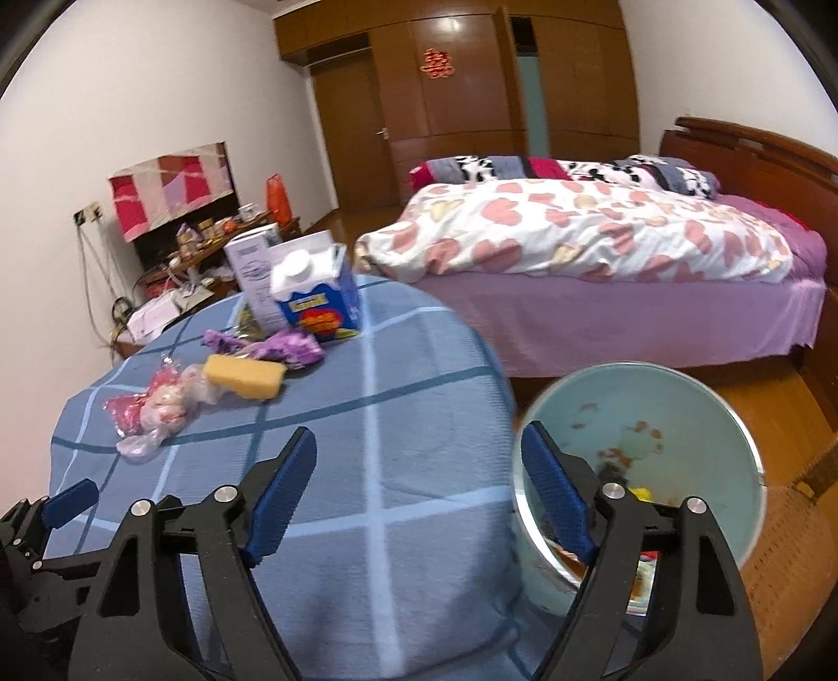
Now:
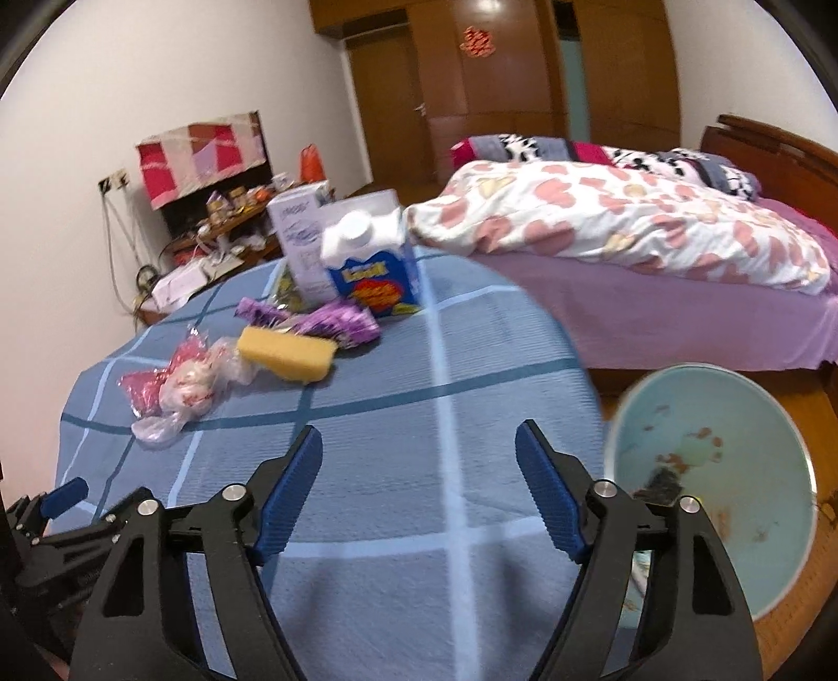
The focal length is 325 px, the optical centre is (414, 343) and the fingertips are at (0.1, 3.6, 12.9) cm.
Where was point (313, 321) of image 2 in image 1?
[267, 348]
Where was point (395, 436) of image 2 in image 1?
[331, 438]
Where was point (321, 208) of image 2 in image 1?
[270, 248]
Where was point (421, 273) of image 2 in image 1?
[361, 300]
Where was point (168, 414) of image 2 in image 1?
[148, 431]
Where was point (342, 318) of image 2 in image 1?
[289, 344]
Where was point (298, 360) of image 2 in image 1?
[254, 381]
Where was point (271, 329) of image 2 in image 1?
[232, 355]
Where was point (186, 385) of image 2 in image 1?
[162, 406]
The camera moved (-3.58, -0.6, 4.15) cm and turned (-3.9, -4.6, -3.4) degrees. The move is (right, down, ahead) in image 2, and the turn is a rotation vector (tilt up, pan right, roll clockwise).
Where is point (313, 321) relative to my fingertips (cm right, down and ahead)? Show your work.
Same point in image 1: (267, 348)
Lens distortion: too large to triangulate
Depth ≈ 27.2 cm
Right of the camera ≈ -8.7 cm
Down from the camera ≈ -1.9 cm
From the fingertips = (right, down, depth) - fingertips = (-8.7, -1.9, 27.2) - (0.1, 3.6, 12.9) = (-8.8, -5.5, 14.3) cm
Would closing now pinch that exact spot? no
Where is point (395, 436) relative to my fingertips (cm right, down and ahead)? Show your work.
Same point in image 1: (331, 438)
Lens distortion: too large to triangulate
Depth ≈ 20.0 cm
Right of the camera ≈ -1.2 cm
Down from the camera ≈ 5.9 cm
From the fingertips = (right, down, depth) - fingertips = (-1.2, 5.9, 20.0) - (0.1, 3.6, 12.9) = (-1.3, 2.3, 7.1) cm
Would closing now pinch that exact spot? no
